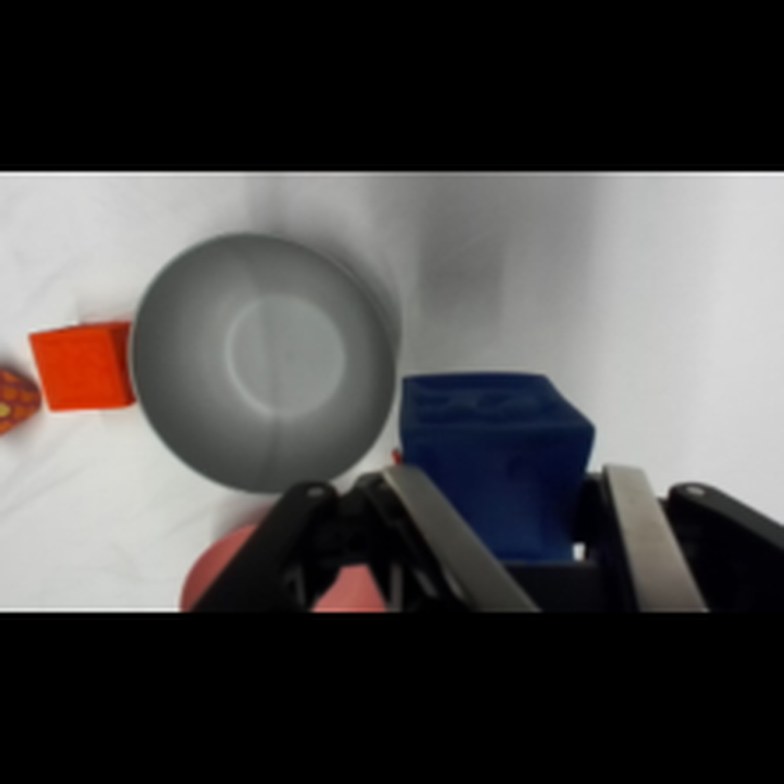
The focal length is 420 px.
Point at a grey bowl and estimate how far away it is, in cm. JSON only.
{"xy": [260, 362], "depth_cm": 32.7}
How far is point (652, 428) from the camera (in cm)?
33.4
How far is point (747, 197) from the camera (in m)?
0.292
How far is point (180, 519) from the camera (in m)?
0.366
